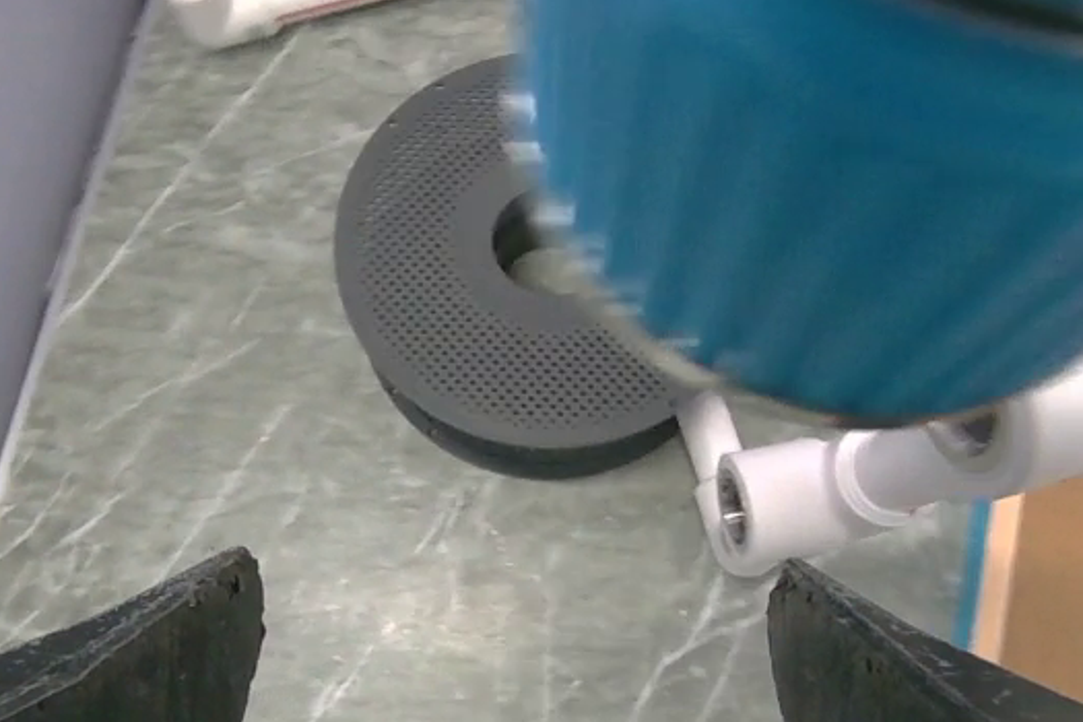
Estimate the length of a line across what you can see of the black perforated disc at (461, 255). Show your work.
True span: about 19.3 cm
Endpoints: (392, 115), (571, 475)
Apparent span = sqrt((571 - 392)^2 + (475 - 115)^2) = 402 px
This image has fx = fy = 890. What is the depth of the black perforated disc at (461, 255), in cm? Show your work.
Depth = focal length * true span / apparent span = 890 * 19.3 / 402 = 42.7 cm
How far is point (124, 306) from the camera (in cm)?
46.9
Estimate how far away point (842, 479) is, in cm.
33.0
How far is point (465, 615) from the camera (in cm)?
43.6
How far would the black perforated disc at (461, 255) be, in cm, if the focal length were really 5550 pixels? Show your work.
Depth = focal length * true span / apparent span = 5550 * 19.3 / 402 = 266.5 cm
